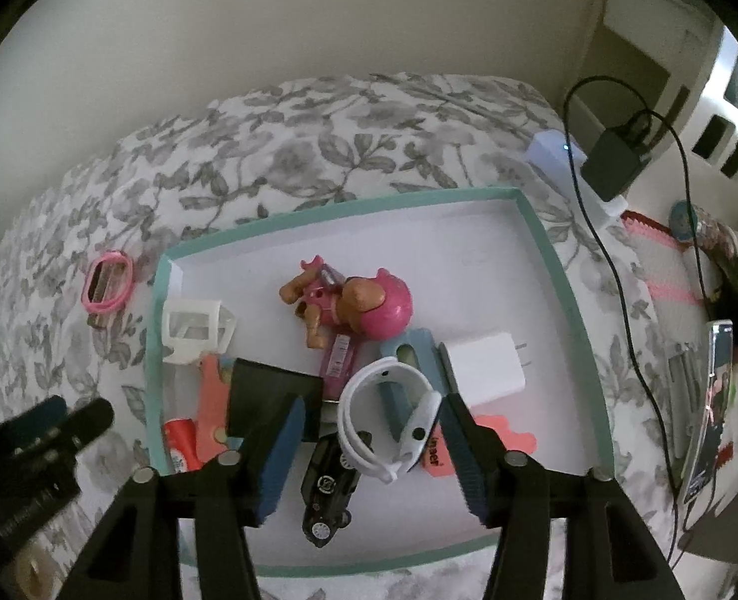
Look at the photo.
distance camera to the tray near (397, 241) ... 0.23 m
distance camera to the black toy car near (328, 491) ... 0.14 m
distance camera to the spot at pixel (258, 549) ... 0.14 m
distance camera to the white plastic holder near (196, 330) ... 0.18 m
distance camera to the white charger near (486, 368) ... 0.16 m
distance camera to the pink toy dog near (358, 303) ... 0.16 m
